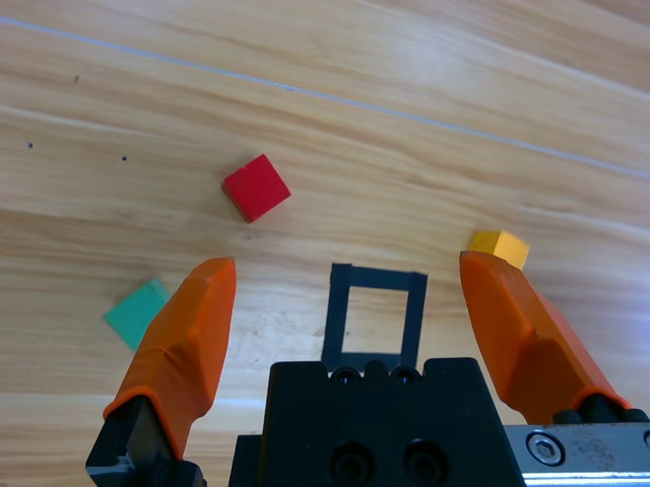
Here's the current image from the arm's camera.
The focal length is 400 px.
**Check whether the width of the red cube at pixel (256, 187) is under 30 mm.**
No

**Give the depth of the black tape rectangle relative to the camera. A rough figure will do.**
389 mm

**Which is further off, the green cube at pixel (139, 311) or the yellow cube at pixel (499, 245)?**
The yellow cube

